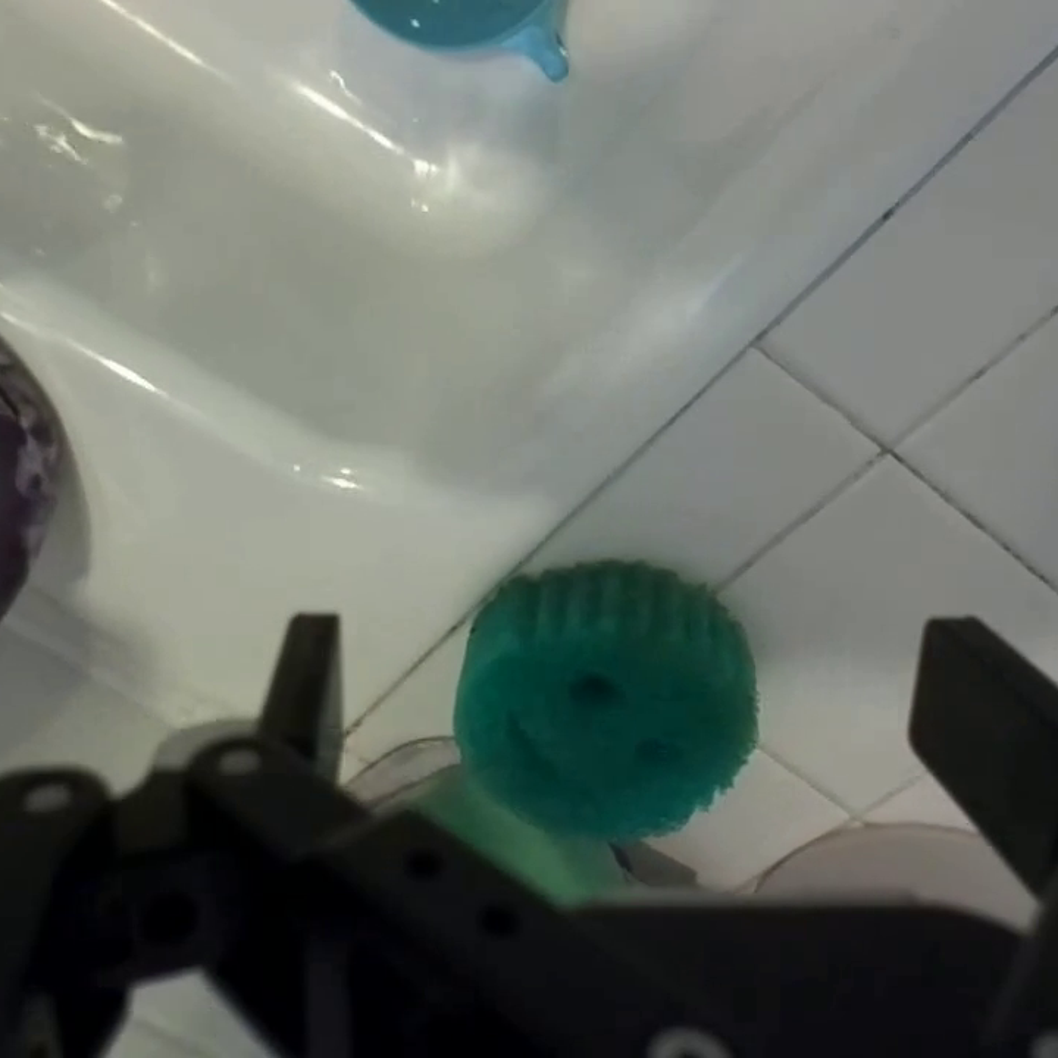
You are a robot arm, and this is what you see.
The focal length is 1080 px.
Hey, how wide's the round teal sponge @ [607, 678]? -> 9.4 cm
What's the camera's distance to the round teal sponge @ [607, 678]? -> 33.3 cm
